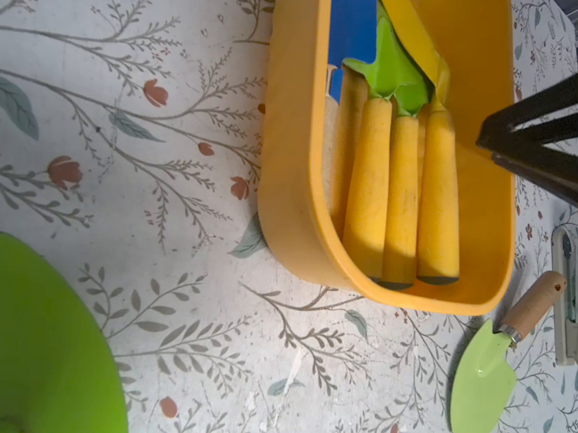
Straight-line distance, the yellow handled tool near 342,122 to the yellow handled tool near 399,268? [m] Approximately 0.093 m.
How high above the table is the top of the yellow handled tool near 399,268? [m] It reaches 0.030 m.
